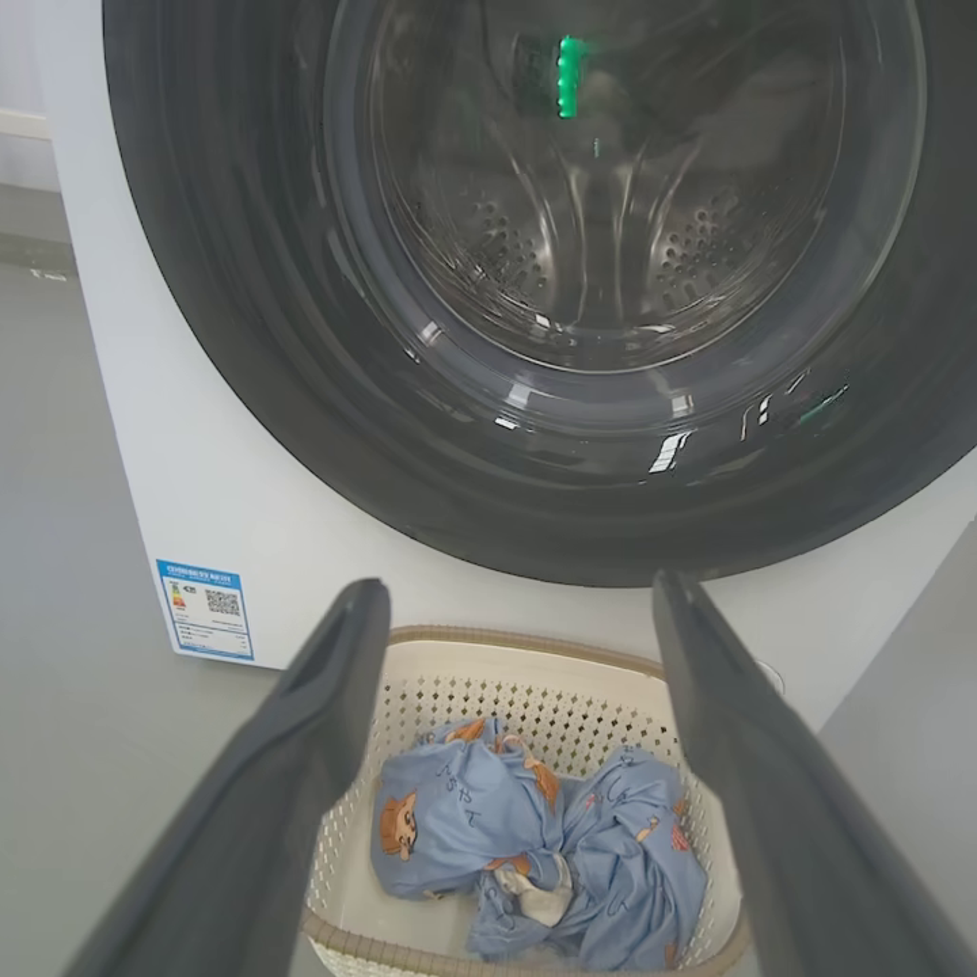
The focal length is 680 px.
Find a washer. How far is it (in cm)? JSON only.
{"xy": [590, 289], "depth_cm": 41.9}
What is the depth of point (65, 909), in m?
0.42
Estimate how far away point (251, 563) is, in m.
0.50
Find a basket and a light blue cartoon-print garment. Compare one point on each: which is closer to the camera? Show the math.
Basket: at (578, 696), depth: about 52.5 cm
Light blue cartoon-print garment: at (603, 900), depth: about 43.4 cm
Compare the depths: 43.4 < 52.5
Closer: light blue cartoon-print garment
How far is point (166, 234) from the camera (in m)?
0.34
